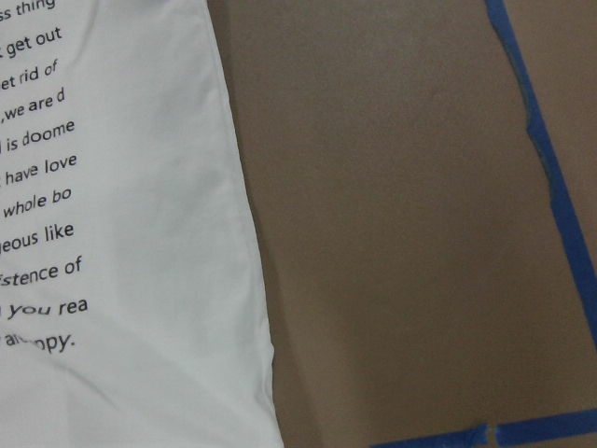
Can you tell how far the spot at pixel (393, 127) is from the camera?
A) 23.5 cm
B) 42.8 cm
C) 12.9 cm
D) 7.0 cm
A) 23.5 cm
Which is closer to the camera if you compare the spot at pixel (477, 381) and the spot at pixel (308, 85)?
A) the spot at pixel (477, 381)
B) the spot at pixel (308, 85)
A) the spot at pixel (477, 381)
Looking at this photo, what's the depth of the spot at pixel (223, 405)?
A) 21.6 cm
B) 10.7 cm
A) 21.6 cm
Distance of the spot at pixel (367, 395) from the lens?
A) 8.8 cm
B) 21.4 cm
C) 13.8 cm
B) 21.4 cm
